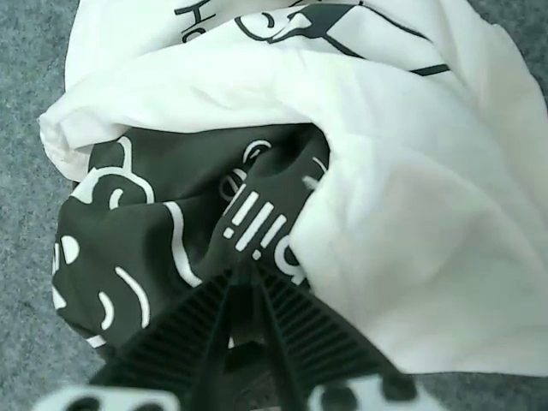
<question>Need depth of the white shirt @ <411, 213> from the camera.
Options: 6.2 centimeters | 12.5 centimeters</question>
<answer>12.5 centimeters</answer>
<question>Depth to the surface at <203, 104>, please.
Options: 20.7 centimeters | 13.3 centimeters | 8.6 centimeters | 32.0 centimeters</question>
<answer>13.3 centimeters</answer>
<question>Who is nearer to the camera, the surface at <366, 375> or the surface at <254, 157>?
Options: the surface at <366, 375> | the surface at <254, 157></question>
<answer>the surface at <366, 375></answer>
<question>Say the depth of the surface at <259, 385>.
Options: 48.4 centimeters | 29.5 centimeters | 18.0 centimeters</question>
<answer>18.0 centimeters</answer>
<question>From this vantage point, how far off is the black shirt @ <154, 223>?
Options: 11.8 centimeters | 5.7 centimeters</question>
<answer>11.8 centimeters</answer>
